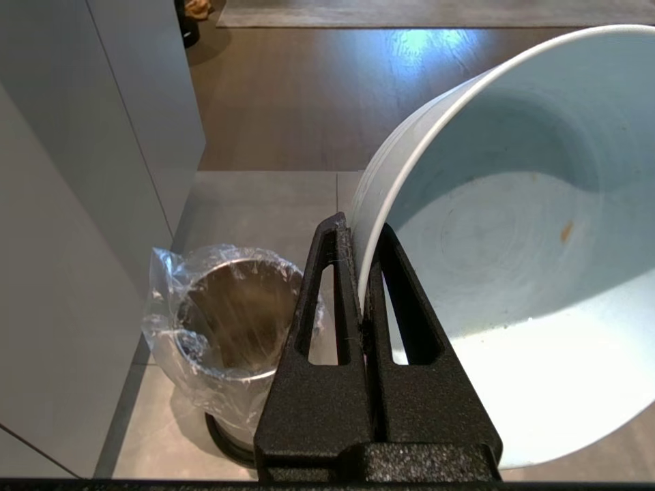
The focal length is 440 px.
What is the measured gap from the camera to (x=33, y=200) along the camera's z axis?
19.26 inches

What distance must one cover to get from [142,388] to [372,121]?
1028mm

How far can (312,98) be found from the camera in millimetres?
1515

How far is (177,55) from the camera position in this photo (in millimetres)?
942

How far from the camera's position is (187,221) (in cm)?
110.4

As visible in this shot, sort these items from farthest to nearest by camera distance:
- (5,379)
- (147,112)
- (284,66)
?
(284,66) > (147,112) > (5,379)

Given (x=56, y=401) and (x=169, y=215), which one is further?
(x=169, y=215)

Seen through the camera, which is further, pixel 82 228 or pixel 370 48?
pixel 370 48

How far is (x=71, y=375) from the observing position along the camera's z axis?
0.57 metres

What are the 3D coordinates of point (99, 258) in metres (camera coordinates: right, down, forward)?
(-0.330, 0.020, 0.634)

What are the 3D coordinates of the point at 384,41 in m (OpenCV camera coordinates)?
(0.226, -0.824, 1.828)

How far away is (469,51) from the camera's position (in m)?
1.79

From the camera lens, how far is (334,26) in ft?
6.24

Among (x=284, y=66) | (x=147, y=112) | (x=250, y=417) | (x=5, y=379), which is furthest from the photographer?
(x=284, y=66)

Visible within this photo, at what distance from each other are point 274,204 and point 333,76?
2.301 ft

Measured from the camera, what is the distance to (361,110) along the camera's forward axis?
147.7cm

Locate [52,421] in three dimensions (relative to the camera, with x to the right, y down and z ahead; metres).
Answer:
(-0.336, 0.214, 0.527)

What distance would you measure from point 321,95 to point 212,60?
0.47 m

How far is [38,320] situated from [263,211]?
26.86 inches

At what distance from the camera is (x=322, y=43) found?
1.79 m

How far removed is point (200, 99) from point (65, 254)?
1.08 m

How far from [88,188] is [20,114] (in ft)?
0.49

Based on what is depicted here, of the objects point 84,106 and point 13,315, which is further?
point 84,106
